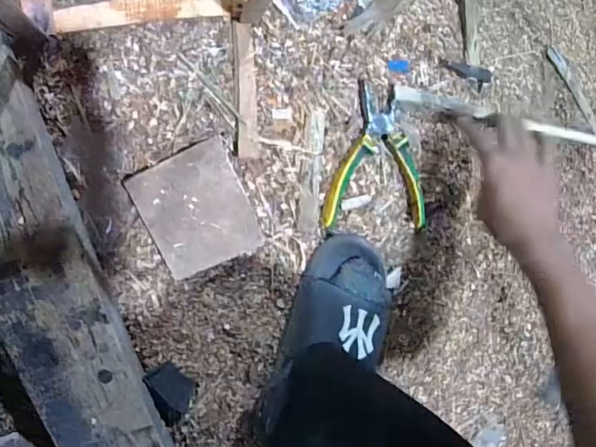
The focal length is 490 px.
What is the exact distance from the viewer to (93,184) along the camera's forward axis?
1.529ft

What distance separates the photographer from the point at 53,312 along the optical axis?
0.41 metres

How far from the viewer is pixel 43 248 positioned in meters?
0.40

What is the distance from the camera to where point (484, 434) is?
714 mm

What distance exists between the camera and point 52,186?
396mm

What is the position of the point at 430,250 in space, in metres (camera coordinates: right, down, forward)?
(0.170, 0.030, 0.605)

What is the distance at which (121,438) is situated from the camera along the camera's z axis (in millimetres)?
454

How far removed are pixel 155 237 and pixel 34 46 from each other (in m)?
0.23

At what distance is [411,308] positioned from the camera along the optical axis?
2.040 ft

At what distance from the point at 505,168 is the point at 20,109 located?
17.90 inches

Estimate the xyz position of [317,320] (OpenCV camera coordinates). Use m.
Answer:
(0.023, 0.104, 0.532)

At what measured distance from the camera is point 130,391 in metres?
0.45

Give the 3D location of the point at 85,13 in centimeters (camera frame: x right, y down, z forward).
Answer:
(-19.9, -22.1, 43.0)

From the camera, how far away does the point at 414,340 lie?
0.63 meters

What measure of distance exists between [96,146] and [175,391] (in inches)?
11.21
